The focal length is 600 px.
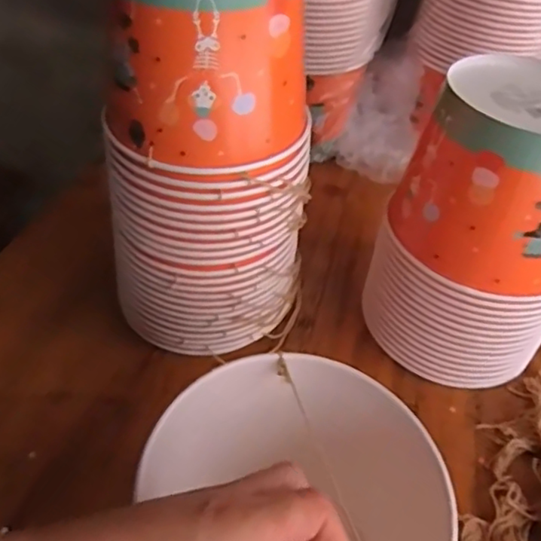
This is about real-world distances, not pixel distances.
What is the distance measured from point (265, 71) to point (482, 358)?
313 mm

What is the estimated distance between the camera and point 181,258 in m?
0.463

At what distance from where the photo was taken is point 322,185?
72.2 centimetres

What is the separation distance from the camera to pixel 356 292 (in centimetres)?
61.5

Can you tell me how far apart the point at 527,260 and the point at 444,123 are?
0.386 feet

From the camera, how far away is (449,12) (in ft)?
2.137

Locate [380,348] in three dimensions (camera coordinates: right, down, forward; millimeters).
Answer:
(101, 70, 564)

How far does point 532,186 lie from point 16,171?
1090 millimetres

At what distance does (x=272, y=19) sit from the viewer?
36.0 centimetres

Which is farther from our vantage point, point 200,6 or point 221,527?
point 200,6

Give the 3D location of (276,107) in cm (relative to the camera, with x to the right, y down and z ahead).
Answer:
(0.4, -11.3, 40.2)

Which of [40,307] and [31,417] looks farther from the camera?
[40,307]

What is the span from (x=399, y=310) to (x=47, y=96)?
0.959 m

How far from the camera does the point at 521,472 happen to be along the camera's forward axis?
485 millimetres

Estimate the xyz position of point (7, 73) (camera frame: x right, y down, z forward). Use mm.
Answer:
(-520, -389, 1136)

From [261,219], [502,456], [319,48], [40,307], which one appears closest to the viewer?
[261,219]

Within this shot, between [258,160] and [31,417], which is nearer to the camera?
[258,160]

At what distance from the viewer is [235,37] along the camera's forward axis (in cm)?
35.4

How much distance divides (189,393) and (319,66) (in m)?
0.418

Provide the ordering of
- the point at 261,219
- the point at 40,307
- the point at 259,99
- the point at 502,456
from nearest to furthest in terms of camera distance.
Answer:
1. the point at 259,99
2. the point at 261,219
3. the point at 502,456
4. the point at 40,307

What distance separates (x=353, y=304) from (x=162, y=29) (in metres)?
0.345

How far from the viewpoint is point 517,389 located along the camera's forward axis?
1.780 ft

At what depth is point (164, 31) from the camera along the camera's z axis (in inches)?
13.72
